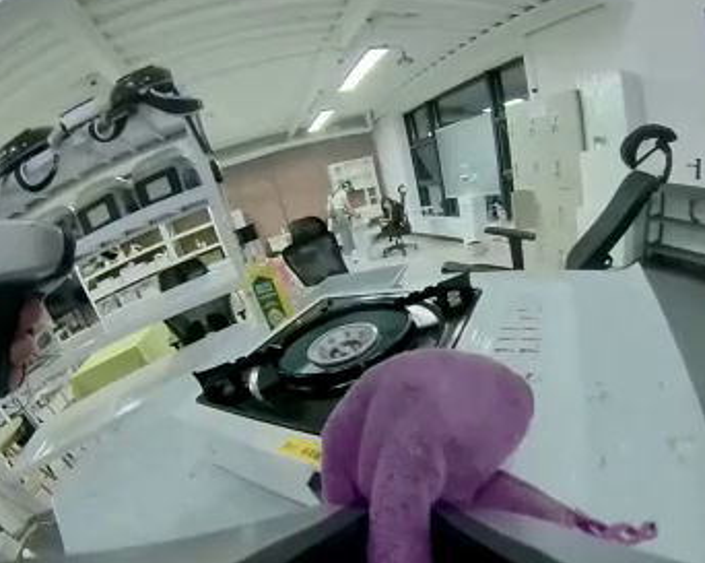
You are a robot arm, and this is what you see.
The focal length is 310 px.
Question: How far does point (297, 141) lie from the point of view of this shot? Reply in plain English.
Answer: Depth: 5.84 m.

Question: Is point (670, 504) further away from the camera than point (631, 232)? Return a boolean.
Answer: false

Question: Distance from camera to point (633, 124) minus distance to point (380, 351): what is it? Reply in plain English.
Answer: Point (633, 124) is 1.66 m farther back.

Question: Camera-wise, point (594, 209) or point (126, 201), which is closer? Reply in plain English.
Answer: Point (126, 201) is in front.

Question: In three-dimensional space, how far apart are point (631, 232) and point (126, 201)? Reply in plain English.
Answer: About 3.39 m.

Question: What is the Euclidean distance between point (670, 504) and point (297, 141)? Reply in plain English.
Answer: 6.48 m

